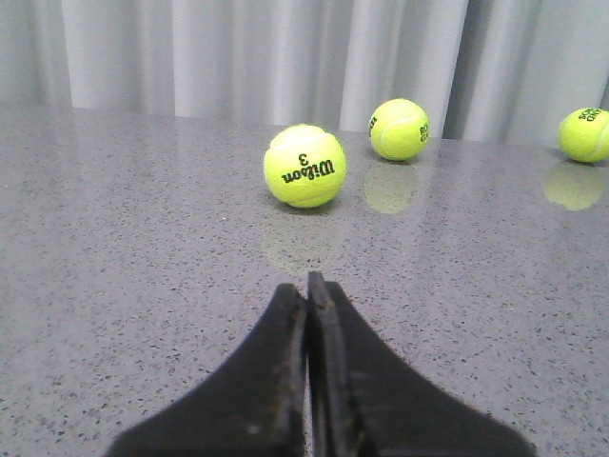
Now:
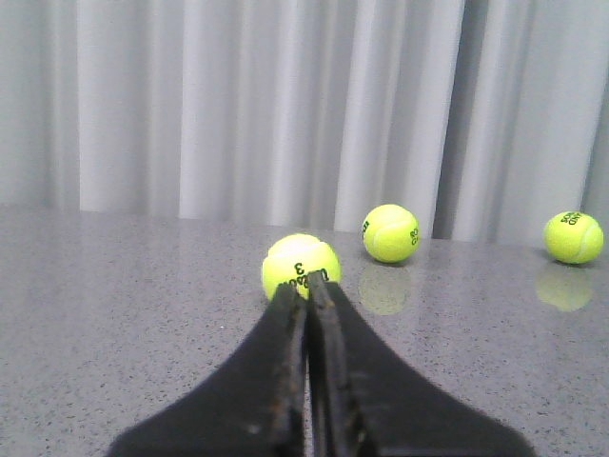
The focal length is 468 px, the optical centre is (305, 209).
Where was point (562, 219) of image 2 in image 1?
[580, 115]
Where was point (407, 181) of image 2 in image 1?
[418, 76]
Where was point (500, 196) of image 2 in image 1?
[516, 92]
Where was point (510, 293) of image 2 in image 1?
[520, 189]
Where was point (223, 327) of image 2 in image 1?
[225, 219]
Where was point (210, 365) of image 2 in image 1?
[213, 253]
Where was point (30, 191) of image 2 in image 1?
[19, 86]
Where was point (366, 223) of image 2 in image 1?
[374, 119]
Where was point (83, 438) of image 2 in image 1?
[85, 317]
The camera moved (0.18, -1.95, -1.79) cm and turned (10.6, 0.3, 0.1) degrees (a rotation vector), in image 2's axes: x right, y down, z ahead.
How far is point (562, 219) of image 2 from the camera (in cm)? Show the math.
Same point in image 1: (580, 115)
Lens distortion: small
With the camera's turn undone = (580, 115) rotated by (-10.6, -0.3, -0.1) degrees = (571, 203)
Shift in y = 203 - 219 = -16 px
Pixels from centre = 203 - 209 = -6 px
Depth = (focal length · move down - pixels from centre · move ahead) / shift = (468 · (-1.95) - (-6) · (-1.79)) / (-16) = (-912.6 - 10.74) / (-16) = -923.34 / (-16) = 57.7 cm
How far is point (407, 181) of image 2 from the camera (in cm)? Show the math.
Same point in image 1: (418, 76)
Lens distortion: small
With the camera's turn undone = (418, 76) rotated by (-10.6, -0.3, -0.1) degrees = (411, 166)
Shift in y = 166 - 181 = -15 px
Pixels from centre = 166 - 209 = -43 px
Depth = (focal length · move down - pixels from centre · move ahead) / shift = (468 · (-1.95) - (-43) · (-1.79)) / (-15) = (-912.6 - 76.97) / (-15) = -989.57 / (-15) = 66.0 cm
